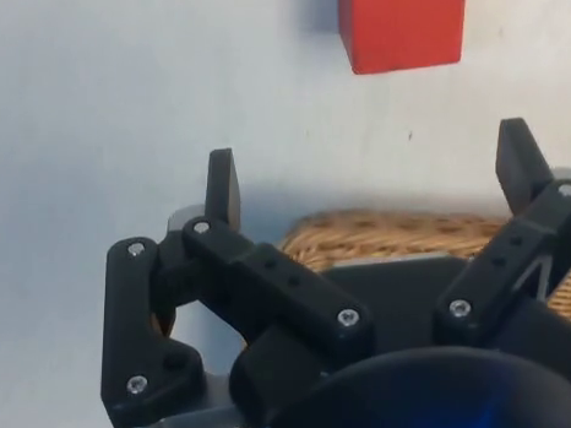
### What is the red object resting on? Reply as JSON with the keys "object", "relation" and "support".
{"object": "red block", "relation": "on", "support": "white surface"}

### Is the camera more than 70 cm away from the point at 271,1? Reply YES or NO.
NO

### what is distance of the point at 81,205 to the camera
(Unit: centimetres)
43.1 cm

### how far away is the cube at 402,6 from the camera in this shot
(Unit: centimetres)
32.5 cm

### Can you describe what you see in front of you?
I'm looking at a pale, whitish surface with a red block partly in view at the top edge. My black gripper fills the lower part of the view, and a woven, wicker-like item is partly hidden behind it.

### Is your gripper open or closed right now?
My gripper is open.

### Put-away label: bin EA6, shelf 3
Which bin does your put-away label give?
Bin EA6

